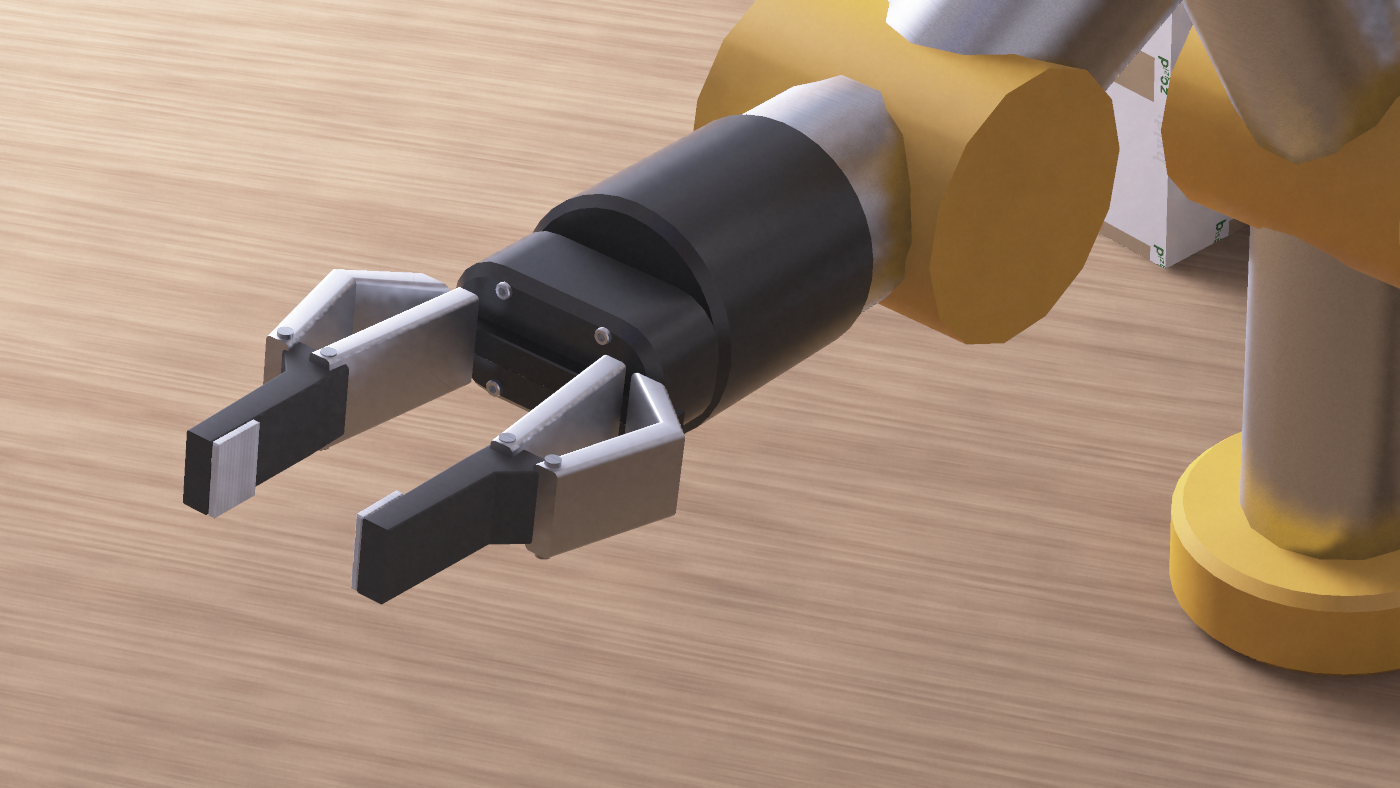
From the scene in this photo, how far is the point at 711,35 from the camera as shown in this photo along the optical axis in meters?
1.879

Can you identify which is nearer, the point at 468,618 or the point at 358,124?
the point at 468,618

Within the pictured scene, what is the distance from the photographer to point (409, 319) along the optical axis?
1159 millimetres

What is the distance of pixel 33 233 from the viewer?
5.795 ft

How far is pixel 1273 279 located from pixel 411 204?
456mm

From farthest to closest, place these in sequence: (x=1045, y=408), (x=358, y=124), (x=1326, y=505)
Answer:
1. (x=358, y=124)
2. (x=1045, y=408)
3. (x=1326, y=505)

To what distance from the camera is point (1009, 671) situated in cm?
150.3

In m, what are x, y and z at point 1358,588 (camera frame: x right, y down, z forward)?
(0.226, 0.067, 1.476)

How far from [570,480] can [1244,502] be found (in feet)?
1.526

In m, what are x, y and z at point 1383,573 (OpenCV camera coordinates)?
(0.236, 0.062, 1.483)

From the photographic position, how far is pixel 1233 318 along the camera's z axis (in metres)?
1.680

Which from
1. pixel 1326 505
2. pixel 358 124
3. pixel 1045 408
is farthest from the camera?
pixel 358 124

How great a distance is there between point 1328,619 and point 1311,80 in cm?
21.6

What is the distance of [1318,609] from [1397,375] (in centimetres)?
8.7

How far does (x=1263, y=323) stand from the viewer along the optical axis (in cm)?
145.7

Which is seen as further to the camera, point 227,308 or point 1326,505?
point 227,308

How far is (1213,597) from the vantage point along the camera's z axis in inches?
58.96

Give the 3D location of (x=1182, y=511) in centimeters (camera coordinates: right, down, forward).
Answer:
(17.1, 4.2, 151.8)

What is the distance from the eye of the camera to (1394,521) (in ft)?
4.874

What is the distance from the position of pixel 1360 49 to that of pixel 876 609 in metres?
0.300

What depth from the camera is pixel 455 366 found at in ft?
3.870

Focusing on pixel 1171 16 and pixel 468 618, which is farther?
pixel 1171 16

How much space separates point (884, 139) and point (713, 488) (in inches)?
14.52
